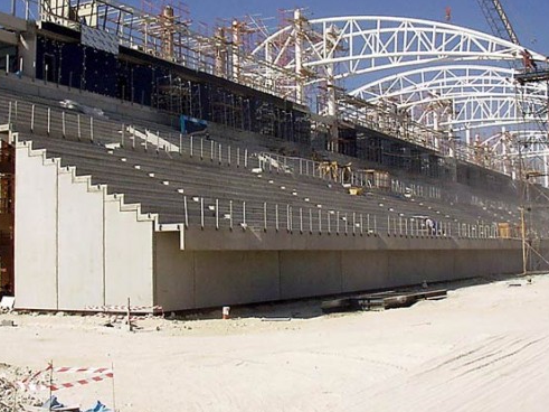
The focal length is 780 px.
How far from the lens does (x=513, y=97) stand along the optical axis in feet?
233

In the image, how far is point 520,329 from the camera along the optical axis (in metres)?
18.7

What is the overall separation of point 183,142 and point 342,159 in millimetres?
24403

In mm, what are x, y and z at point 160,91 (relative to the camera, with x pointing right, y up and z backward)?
(-6027, 6057, -40843)

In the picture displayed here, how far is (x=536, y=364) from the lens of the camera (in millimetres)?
13164

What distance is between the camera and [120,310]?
70.6 feet

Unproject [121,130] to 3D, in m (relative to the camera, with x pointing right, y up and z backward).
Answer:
(-6.14, 3.03, -31.05)

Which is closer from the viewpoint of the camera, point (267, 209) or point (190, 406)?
point (190, 406)

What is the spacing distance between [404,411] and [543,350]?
19.7 ft

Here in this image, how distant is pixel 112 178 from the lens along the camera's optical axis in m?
23.6

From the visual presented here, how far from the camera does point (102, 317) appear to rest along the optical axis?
2139cm

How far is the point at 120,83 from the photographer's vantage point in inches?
1501

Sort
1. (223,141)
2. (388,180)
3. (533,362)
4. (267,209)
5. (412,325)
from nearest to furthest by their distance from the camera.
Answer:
(533,362)
(412,325)
(267,209)
(223,141)
(388,180)

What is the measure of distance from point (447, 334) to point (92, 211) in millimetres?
10539

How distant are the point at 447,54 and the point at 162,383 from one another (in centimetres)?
4560

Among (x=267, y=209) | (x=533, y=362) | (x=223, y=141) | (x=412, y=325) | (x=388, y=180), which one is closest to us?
(x=533, y=362)

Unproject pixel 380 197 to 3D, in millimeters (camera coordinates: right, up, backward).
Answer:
(6462, 517, -47293)

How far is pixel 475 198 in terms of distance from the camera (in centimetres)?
7688

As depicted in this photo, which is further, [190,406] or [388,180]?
[388,180]

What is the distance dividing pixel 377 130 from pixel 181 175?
1579 inches

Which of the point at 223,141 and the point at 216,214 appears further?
the point at 223,141

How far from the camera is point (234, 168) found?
34.8 metres

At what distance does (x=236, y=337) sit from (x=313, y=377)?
603 centimetres
